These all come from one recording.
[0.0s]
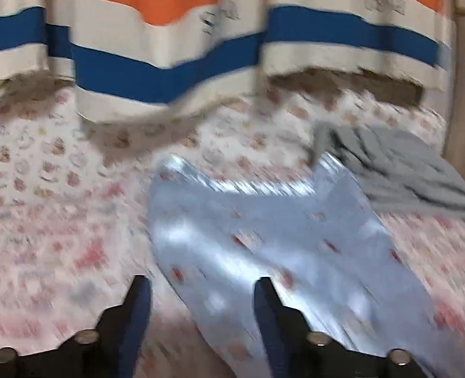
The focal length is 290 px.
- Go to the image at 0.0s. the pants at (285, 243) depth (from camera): 27.9 cm.
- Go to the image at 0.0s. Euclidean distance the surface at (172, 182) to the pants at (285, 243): 16.1 cm.
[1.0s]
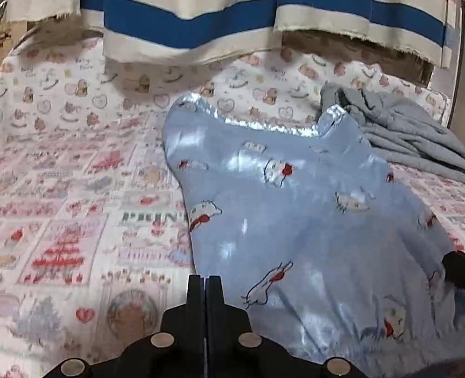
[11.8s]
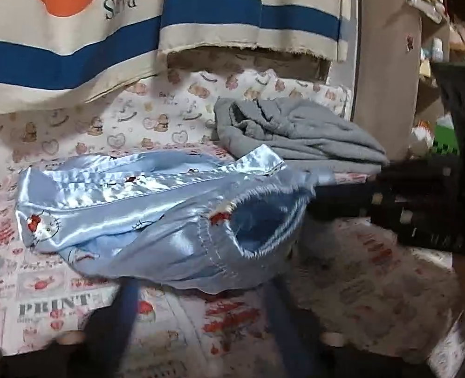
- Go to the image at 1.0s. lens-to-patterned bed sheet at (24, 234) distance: 17.6 cm.
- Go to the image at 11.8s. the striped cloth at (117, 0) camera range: 35.9 cm.
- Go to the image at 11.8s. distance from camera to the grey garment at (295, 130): 46.6 cm.
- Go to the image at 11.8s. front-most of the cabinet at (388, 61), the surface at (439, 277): The surface at (439, 277).
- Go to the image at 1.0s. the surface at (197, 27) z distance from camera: 42.2 cm.
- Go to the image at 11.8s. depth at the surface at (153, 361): 13.6 cm.
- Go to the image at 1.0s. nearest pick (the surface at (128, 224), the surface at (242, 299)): The surface at (242, 299).
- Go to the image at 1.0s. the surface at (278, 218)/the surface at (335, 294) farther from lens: The surface at (278, 218).
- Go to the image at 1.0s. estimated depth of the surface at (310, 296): 14.3 cm.
